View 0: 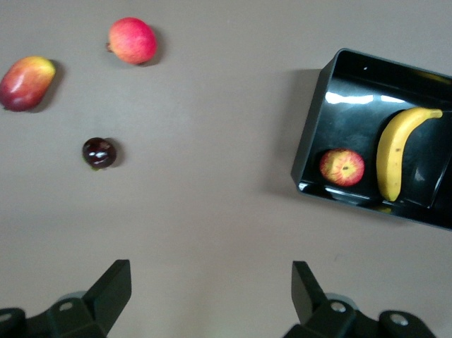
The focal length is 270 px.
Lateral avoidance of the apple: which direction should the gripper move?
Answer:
Left.
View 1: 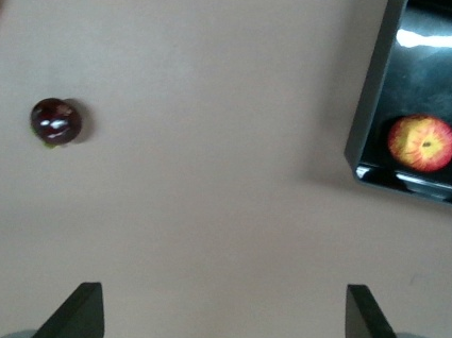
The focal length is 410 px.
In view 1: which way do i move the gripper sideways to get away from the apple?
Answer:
Left.
